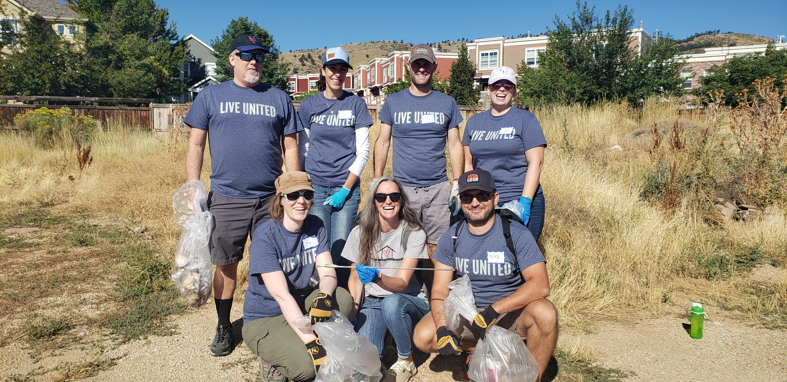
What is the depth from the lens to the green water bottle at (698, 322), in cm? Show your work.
Opposite edges: (699, 303), (695, 338)
Physical size across the line of sight ≈ 25.3 cm
Size in the image = √((699 - 695)² + (338 - 303)²) = 35 px
Focal length ≈ 500 px
Distance = focal length · physical size / size in the image = 500 · 25.3 / 35 = 361.4 cm
